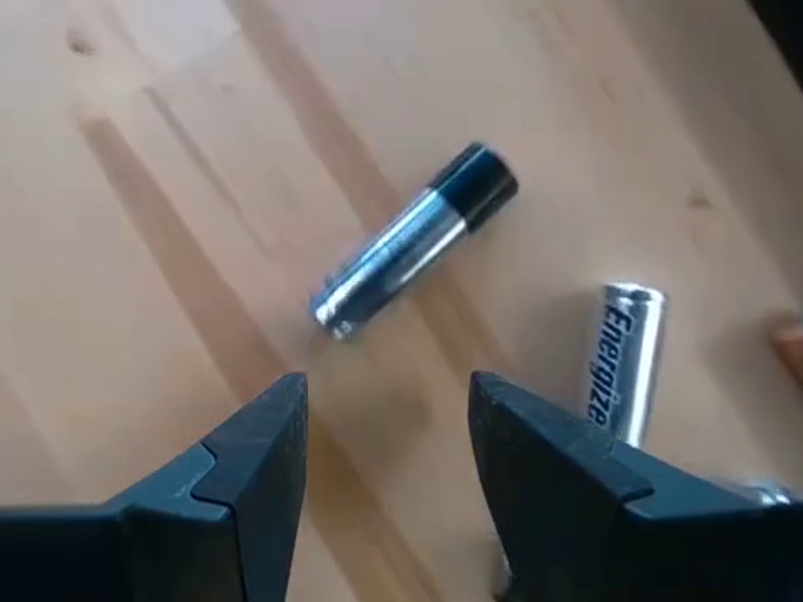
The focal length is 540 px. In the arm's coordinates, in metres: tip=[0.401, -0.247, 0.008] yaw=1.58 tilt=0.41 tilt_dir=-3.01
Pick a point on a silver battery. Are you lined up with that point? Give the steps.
Silver battery: at (412, 239)
Spot straight below the gripper: (394, 387)
Error right in the image ≈ 0.003 m
Error up in the image ≈ 0.030 m
Image right, in the arm's axes = (cos(yaw), sin(yaw)) = (cos(1.58), sin(1.58)) = (-0.009, 1.000)
Image up, in the arm's axes = (-sin(yaw), cos(yaw)) = (-1.000, -0.009)
Move = error right × image right + error up × image up = 0.003 × (-0.009, 1.000) + 0.030 × (-1.000, -0.009) = (-0.030, 0.003) m
New position = tip + move = (0.401, -0.247) + (-0.030, 0.003) = (0.371, -0.244) m
Distance to move = √((-0.030)² + 0.003²) = 0.030 m
Lined up (within 0.02 m)? 0.030 ≥ 0.02, so no
